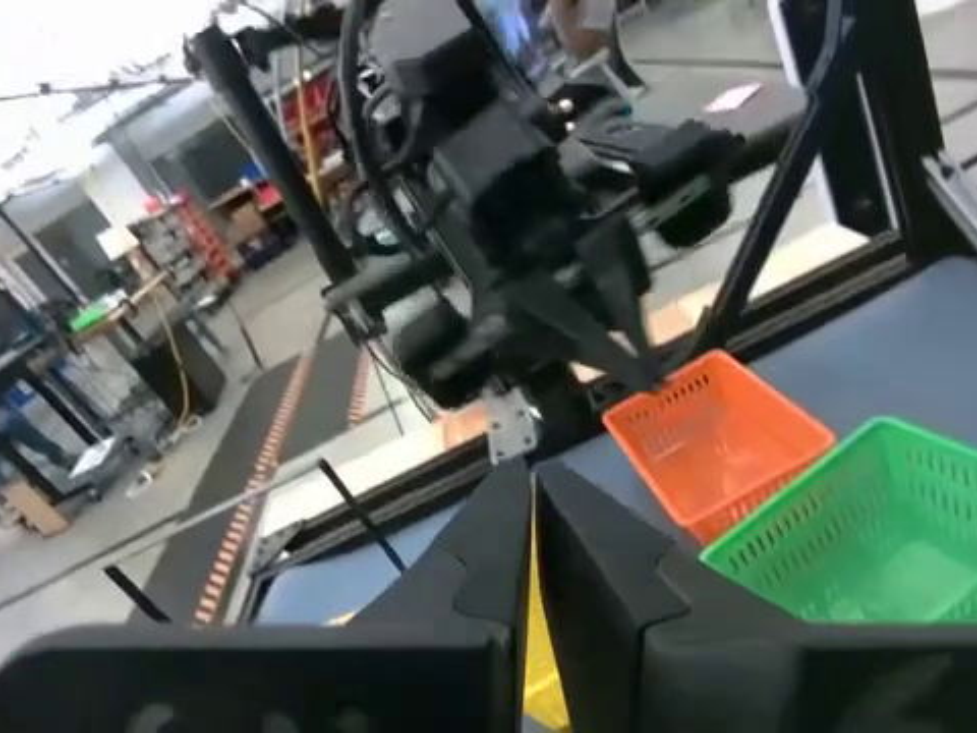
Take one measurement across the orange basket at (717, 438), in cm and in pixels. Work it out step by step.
Actual size ≈ 12.3 cm
Edges: (649, 485), (773, 389)
Apparent size = sqrt((773 - 649)^2 + (485 - 389)^2) = 157 px
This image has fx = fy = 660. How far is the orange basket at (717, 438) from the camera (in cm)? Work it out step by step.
Distance = focal length * actual size / apparent size = 660 * 12.3 / 157 = 51.7 cm
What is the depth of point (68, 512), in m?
3.603
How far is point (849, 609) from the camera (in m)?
0.376
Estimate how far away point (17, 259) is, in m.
4.113
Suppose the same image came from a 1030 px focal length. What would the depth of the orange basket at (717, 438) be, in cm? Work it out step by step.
Distance = focal length * actual size / apparent size = 1030 * 12.3 / 157 = 80.7 cm
